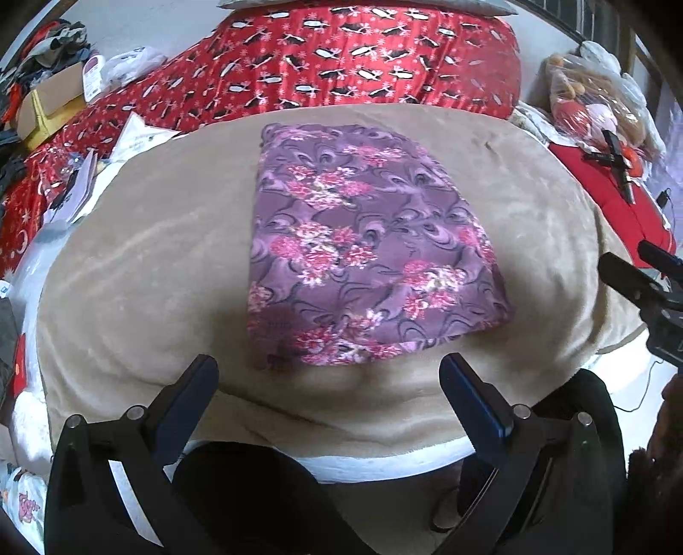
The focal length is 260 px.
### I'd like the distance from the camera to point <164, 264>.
23.3cm

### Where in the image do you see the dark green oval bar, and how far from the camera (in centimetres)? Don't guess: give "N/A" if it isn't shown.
N/A

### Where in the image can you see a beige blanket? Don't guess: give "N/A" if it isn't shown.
<149, 265>

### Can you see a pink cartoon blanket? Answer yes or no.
no

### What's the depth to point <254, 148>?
33.0cm

